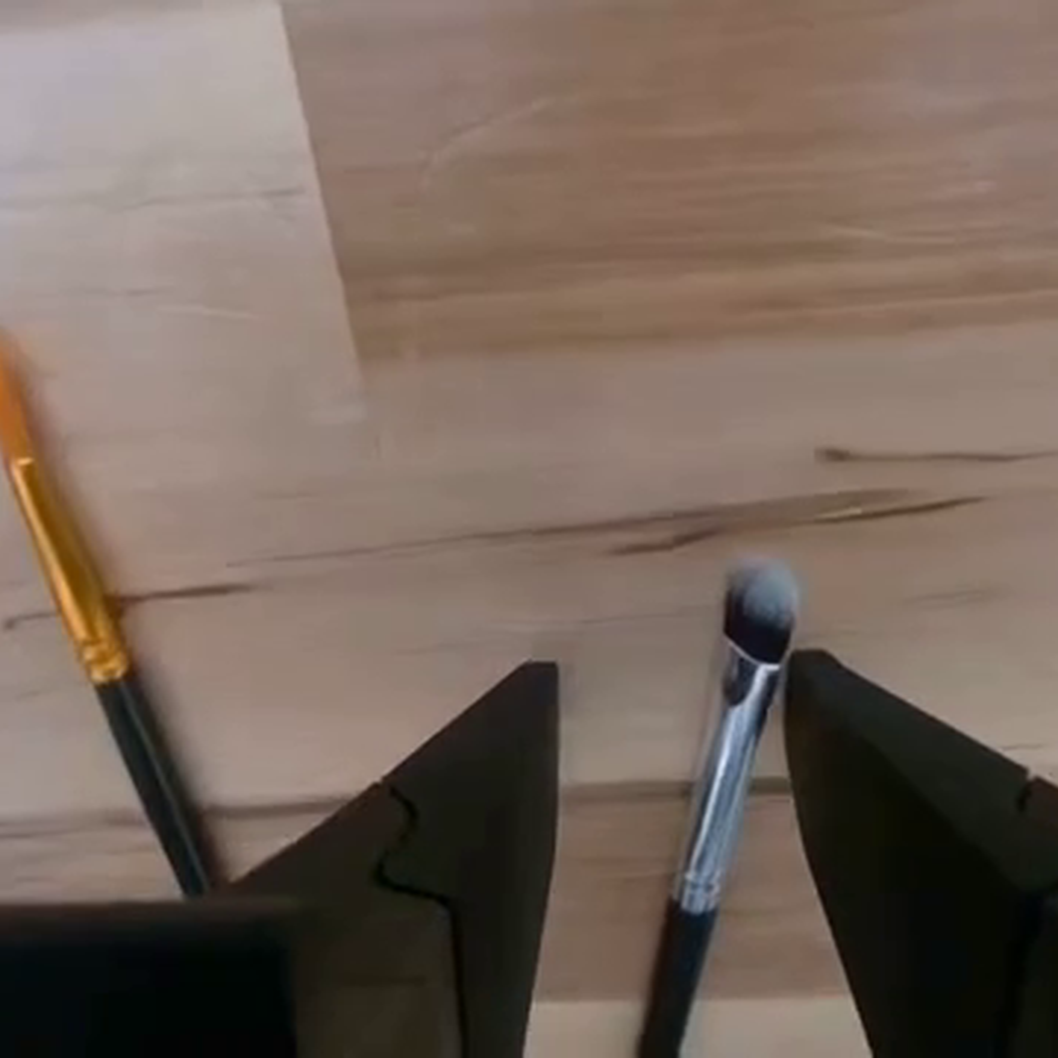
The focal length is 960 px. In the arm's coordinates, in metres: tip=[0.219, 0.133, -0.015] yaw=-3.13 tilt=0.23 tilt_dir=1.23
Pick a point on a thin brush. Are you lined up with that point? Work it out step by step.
Thin brush: pixel (765, 592)
Going straight down, the gripper lands at: (692, 692)
Error right in the picture ≈ 0.006 m
Error up in the picture ≈ 0.016 m
Picture right, in the arm's axes = (cos(yaw), sin(yaw)) = (cos(-3.13), sin(-3.13)) = (-1.000, -0.012)
Picture up, in the arm's axes = (-sin(yaw), cos(yaw)) = (0.012, -1.000)
Move = error right · picture right + error up · picture up = 0.006 · (-1.000, -0.012) + 0.016 · (0.012, -1.000) = (-0.006, -0.016) m
New position = tip + move = (0.219, 0.133) + (-0.006, -0.016) = (0.213, 0.117) m
Length of the move = √((-0.006)² + (-0.016)²) = 0.017 m
Lined up (within 0.02 m)? 0.017 < 0.02, so yes
